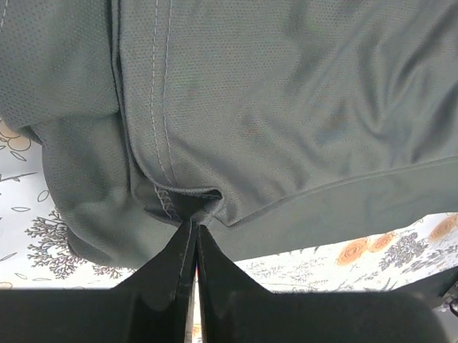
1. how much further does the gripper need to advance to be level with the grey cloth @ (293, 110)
About 2.8 inches, forward only.
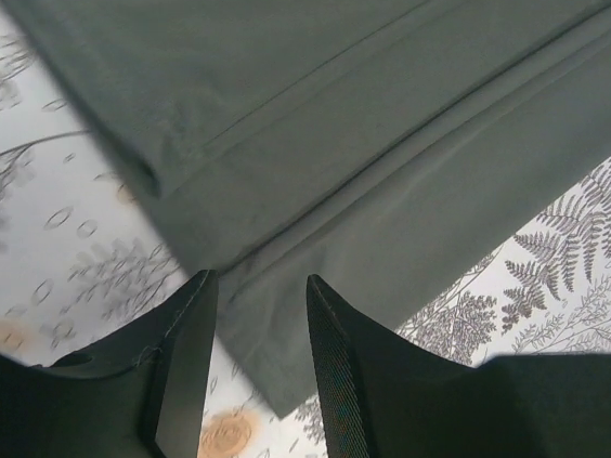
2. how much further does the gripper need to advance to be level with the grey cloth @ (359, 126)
About 3.4 inches, forward only.
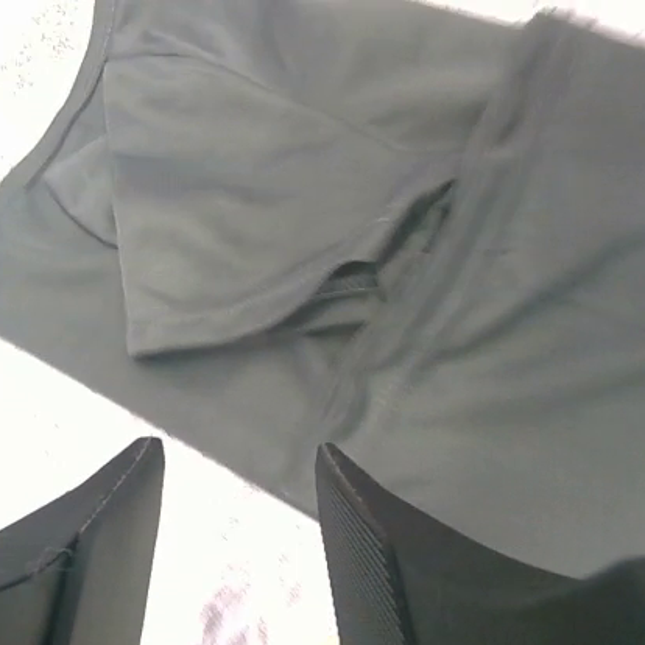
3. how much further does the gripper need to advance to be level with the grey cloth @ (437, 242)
About 4.2 inches, forward only.
